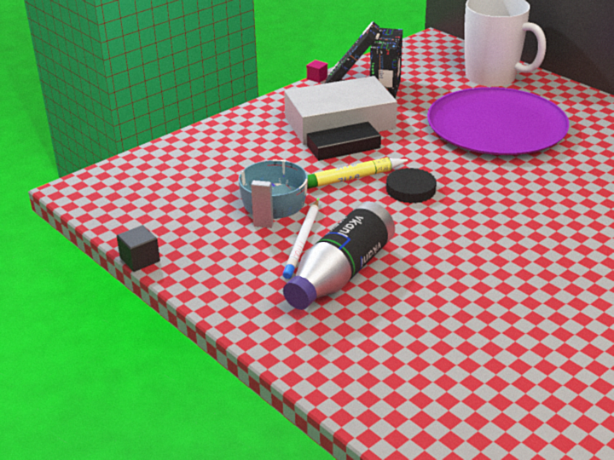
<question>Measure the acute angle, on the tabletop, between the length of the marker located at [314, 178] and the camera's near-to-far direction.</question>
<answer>roughly 70°</answer>
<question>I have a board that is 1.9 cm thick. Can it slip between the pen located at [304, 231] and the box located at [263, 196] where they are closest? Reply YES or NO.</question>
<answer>YES</answer>
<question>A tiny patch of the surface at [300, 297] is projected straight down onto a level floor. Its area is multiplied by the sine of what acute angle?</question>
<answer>roughly 0°</answer>
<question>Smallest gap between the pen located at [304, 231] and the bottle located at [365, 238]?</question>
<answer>roughly 1.6 cm</answer>
